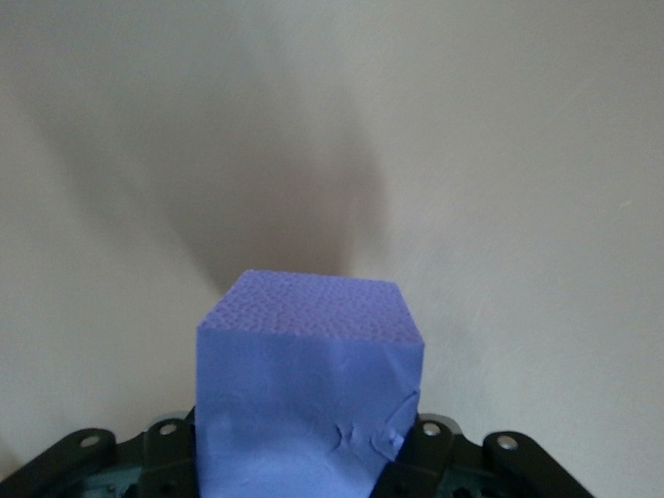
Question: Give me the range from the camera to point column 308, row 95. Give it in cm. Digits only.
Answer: 18.0

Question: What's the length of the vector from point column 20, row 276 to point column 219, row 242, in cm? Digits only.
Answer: 10.5

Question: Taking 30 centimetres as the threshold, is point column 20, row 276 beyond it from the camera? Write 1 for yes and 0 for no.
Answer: 0

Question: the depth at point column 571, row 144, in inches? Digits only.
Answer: 7.4

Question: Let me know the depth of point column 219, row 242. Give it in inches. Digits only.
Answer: 7.9

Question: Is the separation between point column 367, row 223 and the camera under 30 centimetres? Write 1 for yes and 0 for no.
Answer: 1

